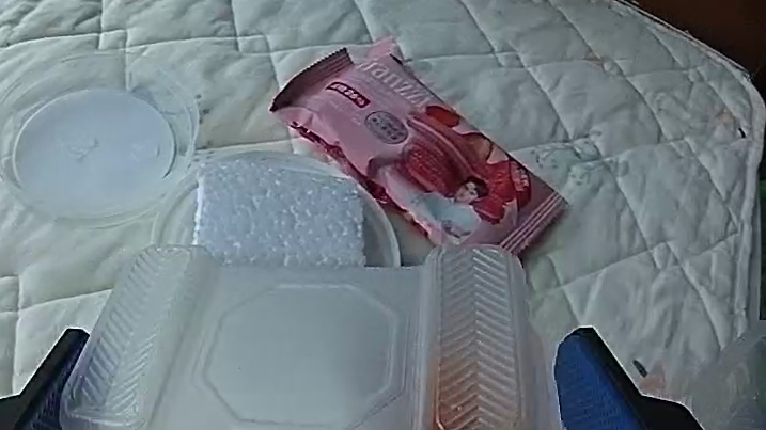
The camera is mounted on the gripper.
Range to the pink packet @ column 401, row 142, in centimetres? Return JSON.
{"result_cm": 28.8}
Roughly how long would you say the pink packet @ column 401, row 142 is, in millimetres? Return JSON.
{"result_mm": 133}
